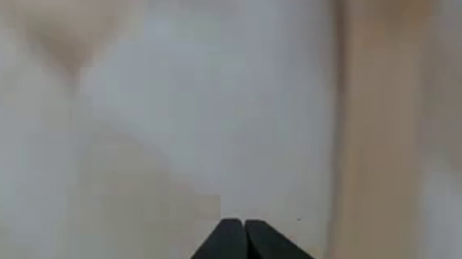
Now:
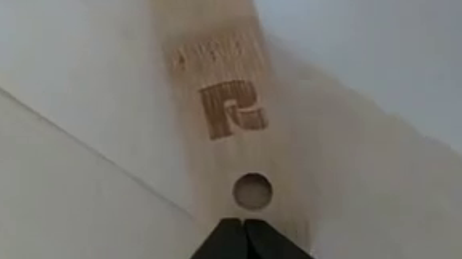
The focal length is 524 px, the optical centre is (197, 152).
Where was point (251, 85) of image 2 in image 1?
out of view
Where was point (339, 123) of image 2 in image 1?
out of view
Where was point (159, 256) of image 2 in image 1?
out of view
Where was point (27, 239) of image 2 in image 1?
out of view
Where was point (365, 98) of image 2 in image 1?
out of view
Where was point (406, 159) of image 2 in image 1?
out of view
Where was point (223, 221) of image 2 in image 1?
on the gripper
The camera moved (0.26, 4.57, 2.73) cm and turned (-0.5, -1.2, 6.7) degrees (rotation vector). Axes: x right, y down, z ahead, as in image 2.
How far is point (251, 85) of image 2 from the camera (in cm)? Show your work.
In image 1: out of view, so can't triangulate
Depth ≈ 11.2 cm
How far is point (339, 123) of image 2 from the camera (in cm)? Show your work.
In image 1: out of view, so can't triangulate
Depth ≈ 11.2 cm
